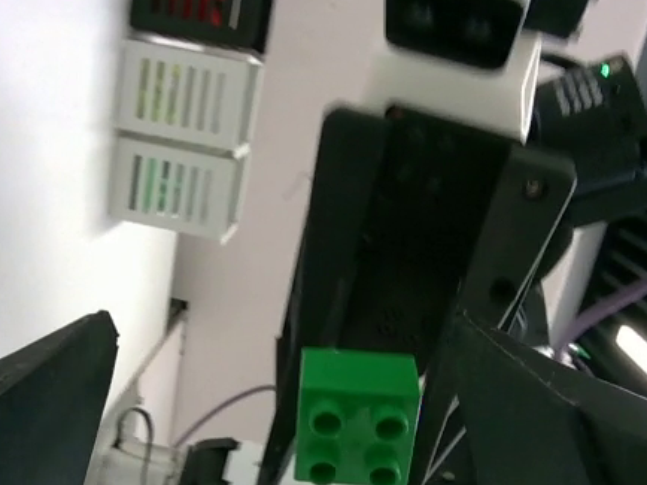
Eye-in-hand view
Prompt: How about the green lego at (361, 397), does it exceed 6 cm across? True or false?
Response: False

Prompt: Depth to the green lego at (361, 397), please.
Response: It's about 15.2 cm away.

